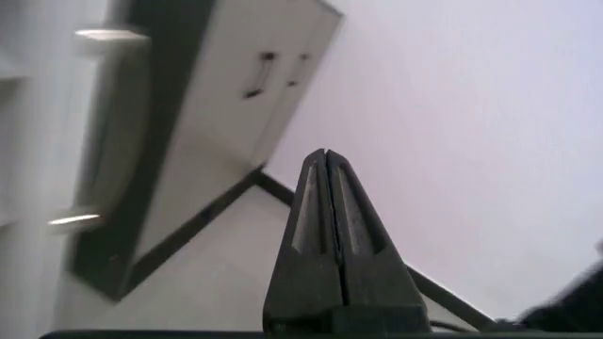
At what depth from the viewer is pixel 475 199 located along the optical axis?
1.014 metres

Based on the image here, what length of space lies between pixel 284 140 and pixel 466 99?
1.987 ft

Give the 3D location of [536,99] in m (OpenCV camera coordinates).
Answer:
(0.683, -0.211, 0.876)

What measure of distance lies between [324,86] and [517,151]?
2.082 ft

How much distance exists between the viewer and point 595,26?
2.532 feet

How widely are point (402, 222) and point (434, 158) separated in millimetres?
259

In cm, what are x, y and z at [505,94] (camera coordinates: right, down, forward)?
(60.3, -22.9, 89.3)

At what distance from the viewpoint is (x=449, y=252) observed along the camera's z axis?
1.100 metres

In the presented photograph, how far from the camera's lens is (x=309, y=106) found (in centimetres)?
104.9

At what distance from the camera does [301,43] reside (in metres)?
0.776

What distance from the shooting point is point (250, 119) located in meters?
0.728

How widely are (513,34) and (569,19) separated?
0.412ft

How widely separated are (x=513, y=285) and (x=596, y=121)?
599 millimetres

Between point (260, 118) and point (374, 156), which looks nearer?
point (260, 118)

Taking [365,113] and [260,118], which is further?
[365,113]

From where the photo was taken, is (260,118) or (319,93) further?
(319,93)

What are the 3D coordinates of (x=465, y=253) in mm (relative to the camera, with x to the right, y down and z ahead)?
(590, 291, 1086)

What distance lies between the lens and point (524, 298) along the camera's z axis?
108.7cm

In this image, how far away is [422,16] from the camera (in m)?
0.880

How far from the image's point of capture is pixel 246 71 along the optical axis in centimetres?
57.4

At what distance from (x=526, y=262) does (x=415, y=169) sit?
19.99 inches
